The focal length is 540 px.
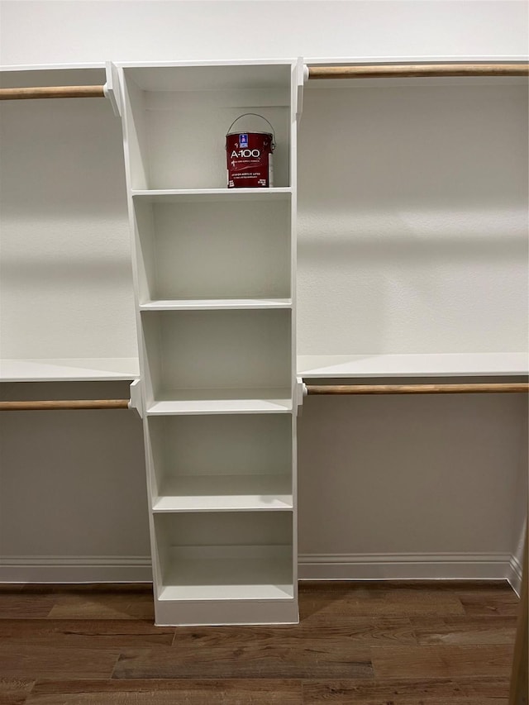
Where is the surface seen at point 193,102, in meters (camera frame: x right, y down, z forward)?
(-0.24, -0.84, 1.83)

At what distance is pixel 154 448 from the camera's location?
1.84 meters

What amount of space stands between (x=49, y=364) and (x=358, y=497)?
1248 millimetres

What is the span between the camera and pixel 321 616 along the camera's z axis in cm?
193

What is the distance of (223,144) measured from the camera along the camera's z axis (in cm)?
186

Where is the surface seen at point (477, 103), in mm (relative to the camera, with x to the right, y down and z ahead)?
(716, -837, 1827)

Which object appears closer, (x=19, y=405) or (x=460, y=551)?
(x=19, y=405)

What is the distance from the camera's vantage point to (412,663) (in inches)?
67.6

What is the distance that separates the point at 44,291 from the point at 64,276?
3.6 inches

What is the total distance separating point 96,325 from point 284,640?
1271 millimetres

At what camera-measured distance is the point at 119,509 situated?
6.89 feet

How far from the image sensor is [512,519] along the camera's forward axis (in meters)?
2.08

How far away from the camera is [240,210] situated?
188 cm

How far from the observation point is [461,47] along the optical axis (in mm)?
1795

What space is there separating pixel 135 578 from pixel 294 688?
0.79m

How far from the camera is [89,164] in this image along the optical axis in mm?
1872

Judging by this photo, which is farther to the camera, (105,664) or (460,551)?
(460,551)

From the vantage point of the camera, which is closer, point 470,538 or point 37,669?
point 37,669

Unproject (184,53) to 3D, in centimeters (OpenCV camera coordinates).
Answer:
(-27, -100, 181)

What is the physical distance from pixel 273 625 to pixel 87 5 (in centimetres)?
218

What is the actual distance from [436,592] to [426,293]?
1.12 meters
